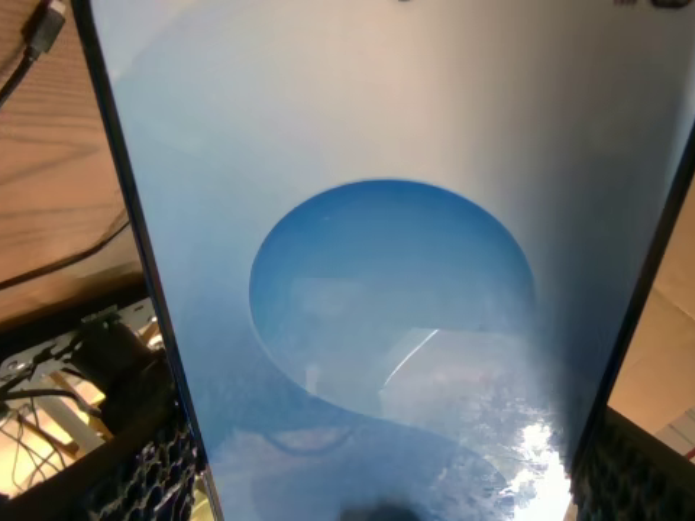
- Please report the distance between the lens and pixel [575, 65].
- 0.057m.
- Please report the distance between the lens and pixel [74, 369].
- 0.542m.
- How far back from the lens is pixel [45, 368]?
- 0.505m.
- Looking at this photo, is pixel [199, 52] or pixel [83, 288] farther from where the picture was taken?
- Pixel [83, 288].
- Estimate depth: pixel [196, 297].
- 0.080m.
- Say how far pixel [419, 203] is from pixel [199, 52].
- 0.036m.
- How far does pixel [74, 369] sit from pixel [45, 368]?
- 0.039m.
